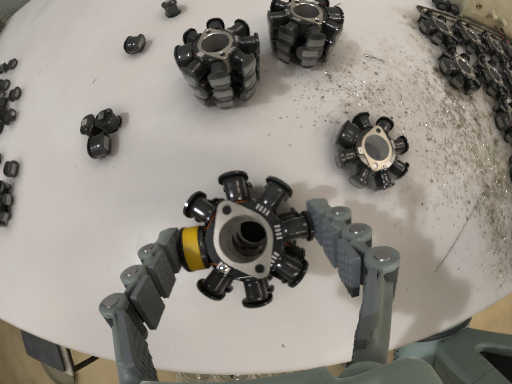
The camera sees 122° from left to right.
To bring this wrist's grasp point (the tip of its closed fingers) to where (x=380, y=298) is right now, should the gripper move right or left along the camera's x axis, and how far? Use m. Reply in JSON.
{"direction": "right", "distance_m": 0.047}

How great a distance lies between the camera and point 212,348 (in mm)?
223

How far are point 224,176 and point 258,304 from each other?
3.22 inches

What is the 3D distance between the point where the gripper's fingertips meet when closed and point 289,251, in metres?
0.039

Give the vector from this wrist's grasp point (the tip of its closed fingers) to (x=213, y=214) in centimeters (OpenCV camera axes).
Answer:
(-1.9, -1.5, 0.0)

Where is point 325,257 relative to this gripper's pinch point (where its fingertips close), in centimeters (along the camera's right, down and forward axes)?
(7.9, 3.9, 8.8)

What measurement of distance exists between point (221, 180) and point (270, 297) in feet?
0.267

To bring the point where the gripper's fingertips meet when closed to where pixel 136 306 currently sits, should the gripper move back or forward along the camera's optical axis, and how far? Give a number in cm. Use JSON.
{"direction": "back", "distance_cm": 5.8}

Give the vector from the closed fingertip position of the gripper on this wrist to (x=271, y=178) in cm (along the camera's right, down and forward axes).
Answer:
(1.7, -3.7, 0.2)

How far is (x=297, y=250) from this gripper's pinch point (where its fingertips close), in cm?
4.5

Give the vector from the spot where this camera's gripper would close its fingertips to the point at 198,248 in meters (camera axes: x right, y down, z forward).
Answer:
(-0.028, 0.006, -0.005)

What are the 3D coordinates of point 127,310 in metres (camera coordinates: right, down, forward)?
(-0.055, 0.050, 0.084)

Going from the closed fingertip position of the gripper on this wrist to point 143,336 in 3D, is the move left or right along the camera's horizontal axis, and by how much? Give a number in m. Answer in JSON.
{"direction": "left", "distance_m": 0.044}

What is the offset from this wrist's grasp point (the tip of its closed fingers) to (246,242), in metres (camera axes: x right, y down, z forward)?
(-0.001, 0.018, 0.071)

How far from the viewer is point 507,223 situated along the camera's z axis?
21.9 centimetres

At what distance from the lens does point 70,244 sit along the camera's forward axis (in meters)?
0.254

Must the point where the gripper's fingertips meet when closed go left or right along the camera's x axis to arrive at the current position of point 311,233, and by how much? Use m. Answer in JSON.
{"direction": "right", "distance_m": 0.041}

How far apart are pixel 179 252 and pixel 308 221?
82 mm

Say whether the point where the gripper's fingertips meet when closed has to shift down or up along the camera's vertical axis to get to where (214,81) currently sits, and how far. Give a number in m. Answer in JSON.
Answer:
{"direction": "up", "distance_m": 0.132}

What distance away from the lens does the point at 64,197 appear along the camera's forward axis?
26.8 cm
